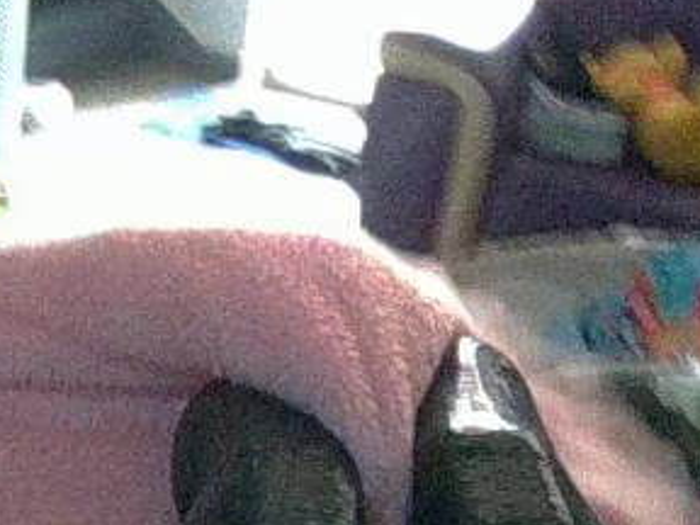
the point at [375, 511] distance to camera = 2.8in
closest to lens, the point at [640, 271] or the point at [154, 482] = the point at [154, 482]
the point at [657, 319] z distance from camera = 49.6in
